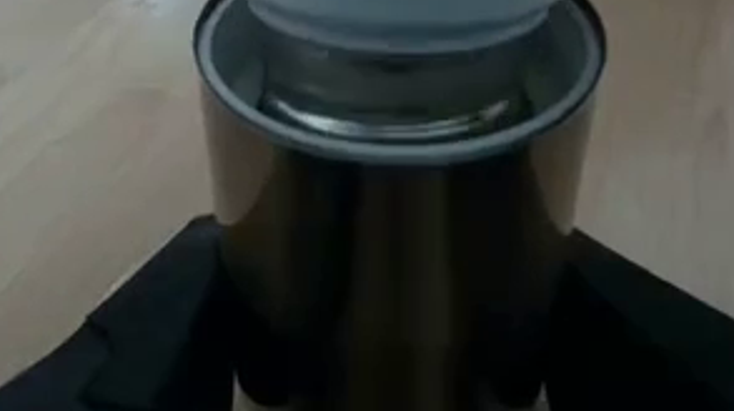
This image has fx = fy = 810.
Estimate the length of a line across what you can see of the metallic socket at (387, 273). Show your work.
Physical size ~ 3.5 cm
Edge pixels: (229, 273), (557, 273)
Size in pixels = 557 - 229 = 328 px
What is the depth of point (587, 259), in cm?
9.1
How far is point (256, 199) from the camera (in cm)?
7.7
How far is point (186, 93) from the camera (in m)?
0.20
